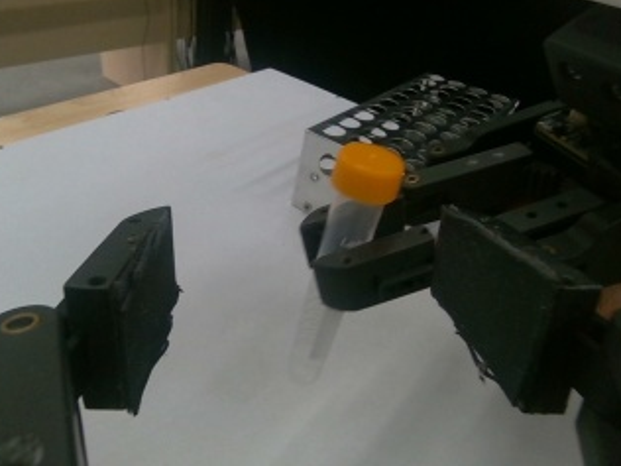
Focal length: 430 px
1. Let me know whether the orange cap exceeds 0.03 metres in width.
no
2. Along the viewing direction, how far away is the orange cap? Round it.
0.12 metres
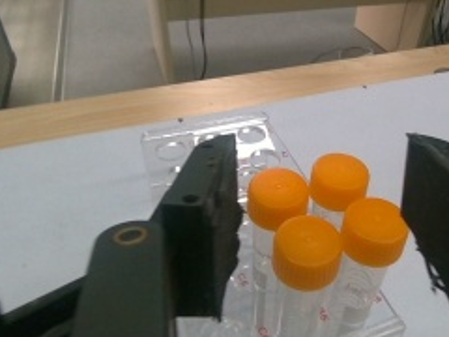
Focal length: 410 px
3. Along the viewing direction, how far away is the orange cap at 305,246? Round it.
0.12 metres
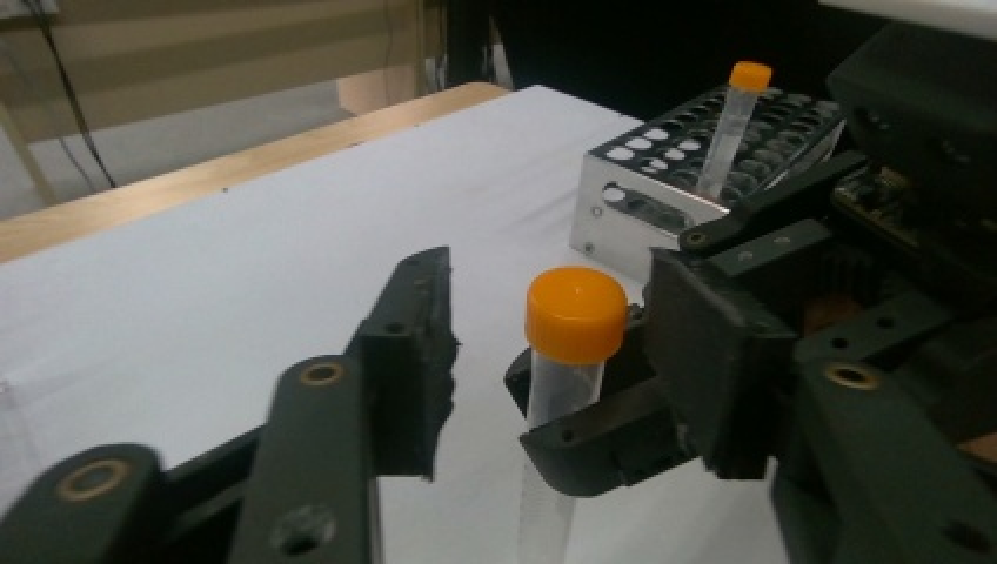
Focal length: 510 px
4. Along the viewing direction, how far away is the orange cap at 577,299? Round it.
0.11 metres
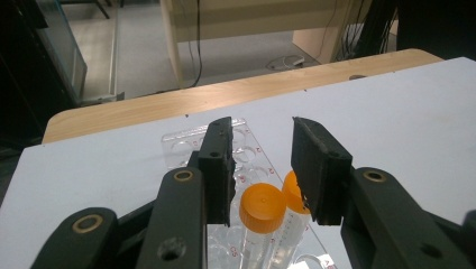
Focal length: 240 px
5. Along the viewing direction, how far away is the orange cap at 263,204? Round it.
0.11 metres
